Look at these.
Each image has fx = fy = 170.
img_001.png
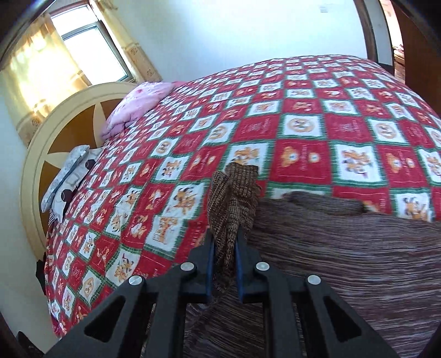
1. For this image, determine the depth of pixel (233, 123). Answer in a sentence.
The depth at pixel (233, 123) is 0.390 metres.
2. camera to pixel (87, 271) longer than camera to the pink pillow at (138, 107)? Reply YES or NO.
NO
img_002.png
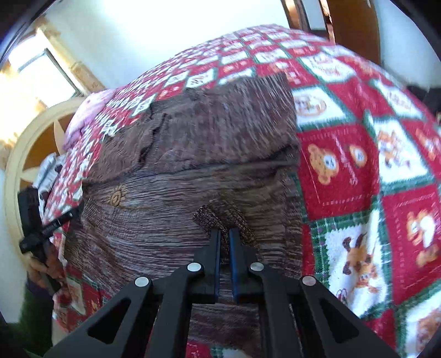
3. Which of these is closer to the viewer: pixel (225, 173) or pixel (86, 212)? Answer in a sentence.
Between pixel (86, 212) and pixel (225, 173), the nearer to the camera turns out to be pixel (225, 173).
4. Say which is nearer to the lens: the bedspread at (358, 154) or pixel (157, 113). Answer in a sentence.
In the depth comparison of the bedspread at (358, 154) and pixel (157, 113), the closer one is the bedspread at (358, 154).
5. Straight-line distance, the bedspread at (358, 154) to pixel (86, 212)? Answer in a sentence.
The Euclidean distance from the bedspread at (358, 154) to pixel (86, 212) measures 0.424 metres.
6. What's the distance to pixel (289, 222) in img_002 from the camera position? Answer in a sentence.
Pixel (289, 222) in img_002 lies at roughly 0.122 metres from the camera.
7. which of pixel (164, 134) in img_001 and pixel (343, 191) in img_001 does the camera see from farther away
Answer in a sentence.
Of the pair pixel (164, 134) in img_001 and pixel (343, 191) in img_001, the one farther out is pixel (164, 134) in img_001.
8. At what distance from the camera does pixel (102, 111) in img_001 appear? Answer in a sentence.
Pixel (102, 111) in img_001 is at a depth of 1.068 metres.
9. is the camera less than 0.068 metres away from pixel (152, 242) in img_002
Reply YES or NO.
NO
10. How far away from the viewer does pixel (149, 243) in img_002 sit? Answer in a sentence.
The range from the camera to pixel (149, 243) in img_002 is 0.164 metres.
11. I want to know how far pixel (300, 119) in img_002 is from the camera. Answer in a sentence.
The distance from the camera to pixel (300, 119) in img_002 comes out to 0.172 metres.
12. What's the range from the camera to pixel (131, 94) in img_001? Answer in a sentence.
From the lens, pixel (131, 94) in img_001 is about 1.061 metres away.
